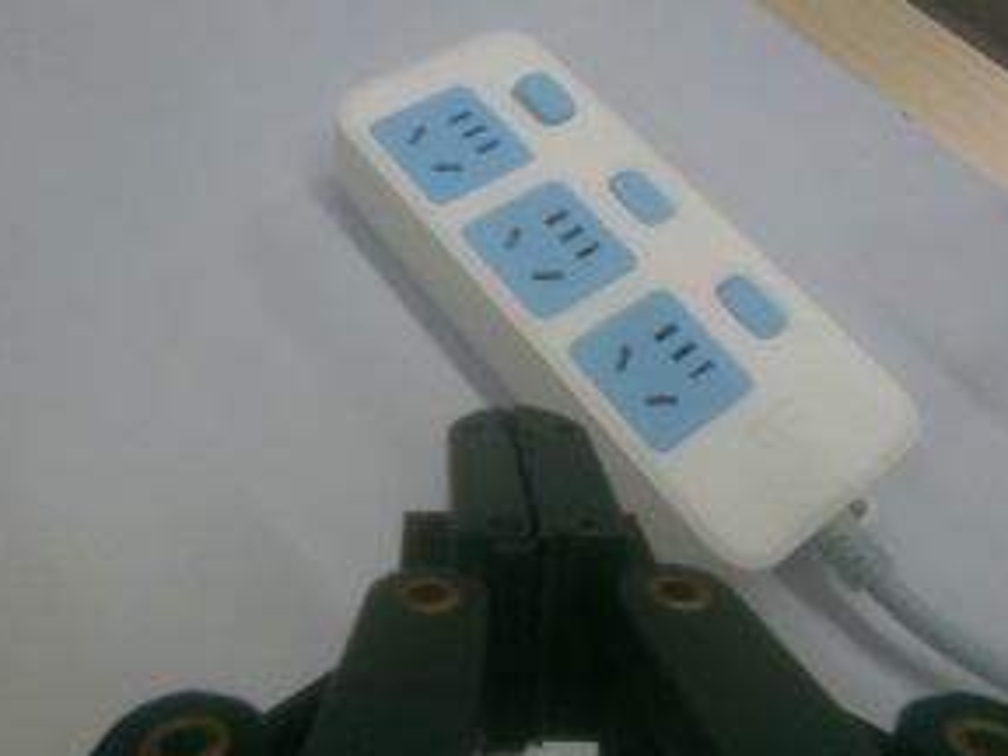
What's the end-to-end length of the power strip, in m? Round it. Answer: 0.16
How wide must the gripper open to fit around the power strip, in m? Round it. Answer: 0.08
